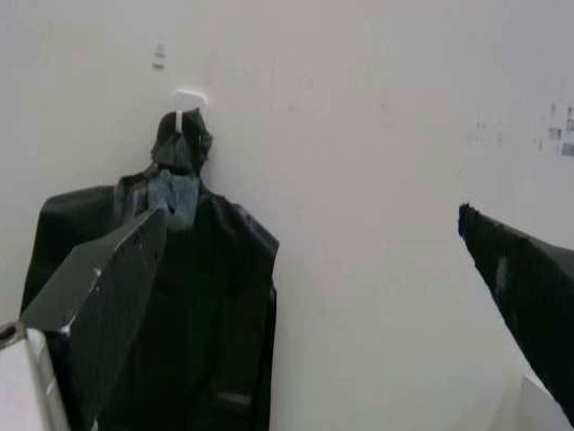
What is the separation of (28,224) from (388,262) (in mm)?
515

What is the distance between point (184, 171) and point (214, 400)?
227 millimetres

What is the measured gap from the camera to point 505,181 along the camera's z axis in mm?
477

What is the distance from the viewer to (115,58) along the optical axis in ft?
1.58

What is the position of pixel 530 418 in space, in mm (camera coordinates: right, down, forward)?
(315, 198, 462)

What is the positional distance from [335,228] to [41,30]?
18.41 inches

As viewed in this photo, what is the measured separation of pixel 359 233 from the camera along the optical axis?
483 mm

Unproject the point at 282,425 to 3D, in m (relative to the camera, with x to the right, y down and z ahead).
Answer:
(-0.008, 0.222, 0.495)

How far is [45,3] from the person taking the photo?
479mm

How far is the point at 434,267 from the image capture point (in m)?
0.48

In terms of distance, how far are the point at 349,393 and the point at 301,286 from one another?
13.2cm

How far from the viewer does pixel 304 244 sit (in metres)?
0.48

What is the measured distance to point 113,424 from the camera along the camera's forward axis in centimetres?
46.1

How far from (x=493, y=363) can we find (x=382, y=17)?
38.5 centimetres

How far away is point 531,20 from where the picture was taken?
1.539 feet

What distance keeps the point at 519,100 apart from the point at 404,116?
0.15m

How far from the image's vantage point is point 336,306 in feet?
1.60

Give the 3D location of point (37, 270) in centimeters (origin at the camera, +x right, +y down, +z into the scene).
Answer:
(-30.2, 5.0, 40.8)
